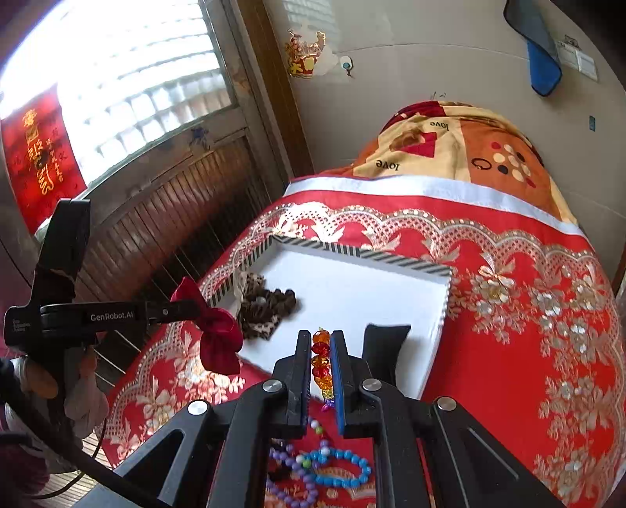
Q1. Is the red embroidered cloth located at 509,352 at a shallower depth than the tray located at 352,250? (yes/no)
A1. yes

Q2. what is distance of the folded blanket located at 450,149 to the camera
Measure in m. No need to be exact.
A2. From the lens, the folded blanket located at 450,149 is about 0.42 m away.

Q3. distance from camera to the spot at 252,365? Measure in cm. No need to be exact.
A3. The distance between the lens and the spot at 252,365 is 27 cm.

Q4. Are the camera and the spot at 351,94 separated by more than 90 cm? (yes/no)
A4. no

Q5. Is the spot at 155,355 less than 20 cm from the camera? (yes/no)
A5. no

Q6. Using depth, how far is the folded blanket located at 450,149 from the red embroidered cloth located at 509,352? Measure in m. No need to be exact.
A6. A straight line from the folded blanket located at 450,149 to the red embroidered cloth located at 509,352 would be 0.44 m long.

